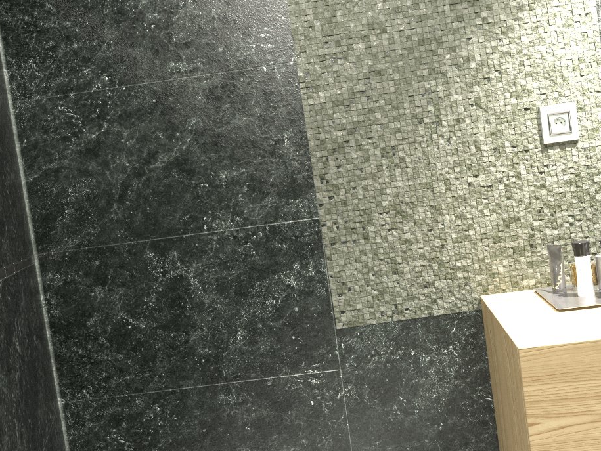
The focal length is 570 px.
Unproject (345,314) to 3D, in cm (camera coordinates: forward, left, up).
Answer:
(205, -16, -32)

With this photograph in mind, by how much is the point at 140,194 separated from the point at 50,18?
691mm

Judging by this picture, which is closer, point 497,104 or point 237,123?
point 497,104

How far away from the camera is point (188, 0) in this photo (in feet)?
6.75

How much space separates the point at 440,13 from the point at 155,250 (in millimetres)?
1304

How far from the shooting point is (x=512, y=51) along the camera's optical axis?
188 cm

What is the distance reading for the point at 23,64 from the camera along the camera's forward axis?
2174mm

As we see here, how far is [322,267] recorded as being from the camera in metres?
2.05

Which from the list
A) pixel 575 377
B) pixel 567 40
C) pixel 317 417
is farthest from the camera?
pixel 317 417

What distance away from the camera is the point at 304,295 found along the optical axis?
207cm

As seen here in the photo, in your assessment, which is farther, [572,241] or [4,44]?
[4,44]

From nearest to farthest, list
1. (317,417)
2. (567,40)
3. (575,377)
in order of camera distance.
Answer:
(575,377)
(567,40)
(317,417)

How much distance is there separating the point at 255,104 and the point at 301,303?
2.37 ft

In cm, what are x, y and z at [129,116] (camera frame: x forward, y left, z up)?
(212, 60, 39)

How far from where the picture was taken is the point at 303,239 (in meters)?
2.05

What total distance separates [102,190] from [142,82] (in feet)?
1.35

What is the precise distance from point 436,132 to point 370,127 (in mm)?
229

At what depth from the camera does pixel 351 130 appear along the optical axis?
6.53ft

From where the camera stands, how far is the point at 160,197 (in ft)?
6.98

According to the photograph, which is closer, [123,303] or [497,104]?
[497,104]

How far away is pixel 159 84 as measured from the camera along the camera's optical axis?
2096 mm

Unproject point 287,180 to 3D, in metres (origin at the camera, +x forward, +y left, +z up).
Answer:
(2.05, 0.04, 0.16)

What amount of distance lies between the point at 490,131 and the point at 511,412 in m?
0.92
